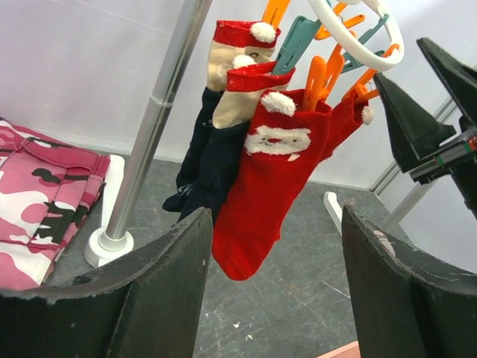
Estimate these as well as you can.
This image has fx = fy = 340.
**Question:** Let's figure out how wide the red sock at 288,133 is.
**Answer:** 6.2cm.

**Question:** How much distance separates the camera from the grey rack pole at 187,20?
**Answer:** 29.0cm.

